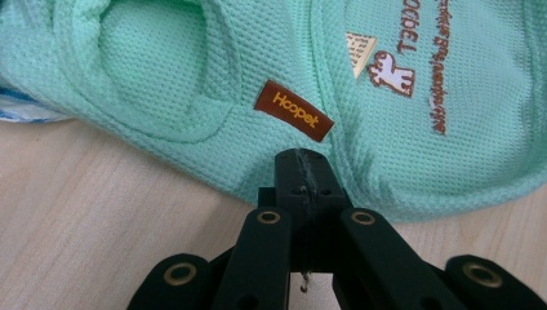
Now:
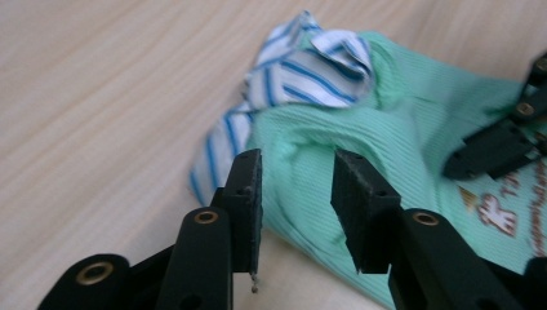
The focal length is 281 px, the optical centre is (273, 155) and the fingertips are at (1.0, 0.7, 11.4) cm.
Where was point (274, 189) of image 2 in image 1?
[63, 57]
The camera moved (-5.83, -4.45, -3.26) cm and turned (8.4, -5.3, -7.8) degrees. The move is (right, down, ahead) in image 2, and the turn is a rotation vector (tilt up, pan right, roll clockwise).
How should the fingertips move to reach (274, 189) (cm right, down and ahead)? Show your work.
Match in image 1: (63, 57)
Lens distortion: small
Corrected for the turn = (63, 57) rotated by (-8.4, 5.3, 7.8) degrees = (120, 83)
Parallax in x = 120 − 274 = -154 px
Pixels from centre = 120 − 273 = -153 px
Depth = (focal length × move right − pixels from centre × move ahead) / parallax = (281 × (-5.83) − (-153) × (-3.26)) / (-154) = (-1638.23 − 498.78) / (-154) = -2137.01 / (-154) = 13.9 cm
Right of the camera = (x − centre x) × depth / focal length = (274 − 273) × 13.9 / 281 = 0.0 cm
Down from the camera = (y − centre y) × depth / focal length = (189 − 155) × 13.9 / 281 = 1.7 cm
From the fingertips = (right, down, depth) − fingertips = (0.0, 1.7, 13.9) − (1.0, 0.7, 11.4) = (-1.0, 1.0, 2.5) cm
If I closed now, would that point be between the fingertips? no
